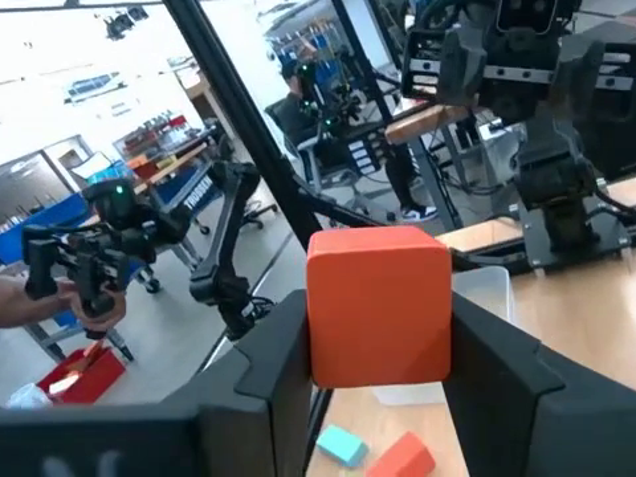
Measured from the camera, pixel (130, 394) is 276.4 centimetres away.
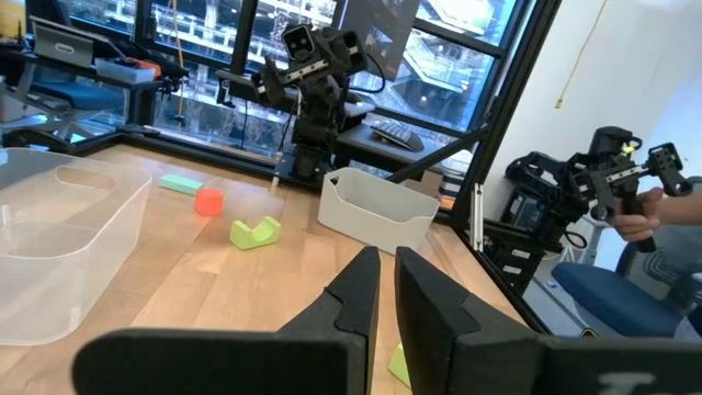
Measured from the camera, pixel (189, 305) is 35.0 centimetres away.
